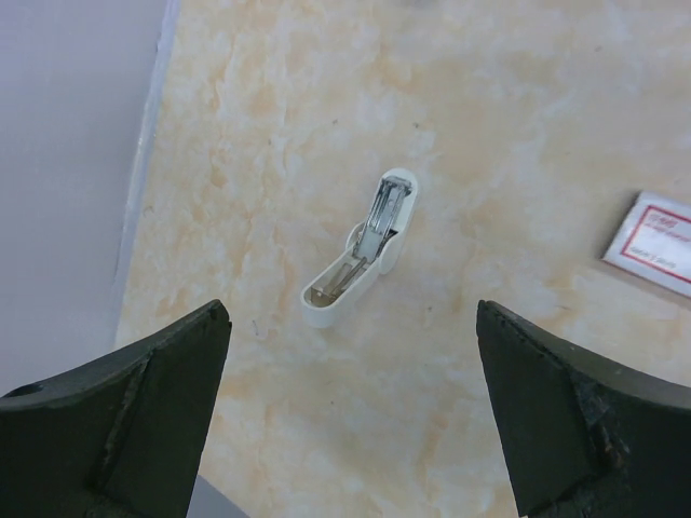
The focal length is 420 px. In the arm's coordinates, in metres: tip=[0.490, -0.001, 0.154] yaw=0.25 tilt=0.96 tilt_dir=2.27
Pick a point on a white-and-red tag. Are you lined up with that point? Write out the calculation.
White-and-red tag: pixel (651, 245)
Spot straight below the gripper: (469, 283)
Error right in the picture ≈ 0.091 m
Error up in the picture ≈ 0.022 m
Picture right, in the arm's axes = (cos(yaw), sin(yaw)) = (cos(0.25), sin(0.25)) = (0.969, 0.247)
Picture up, in the arm's axes = (-sin(yaw), cos(yaw)) = (-0.247, 0.969)
Move = error right × picture right + error up × picture up = 0.091 × (0.969, 0.247) + 0.022 × (-0.247, 0.969) = (0.083, 0.044) m
Target = tip + move = (0.490, -0.001) + (0.083, 0.044) = (0.573, 0.043) m
Length of the move = √(0.083² + 0.044²) = 0.094 m
Lined up (within 0.02 m)? 0.094 ≥ 0.02, so no
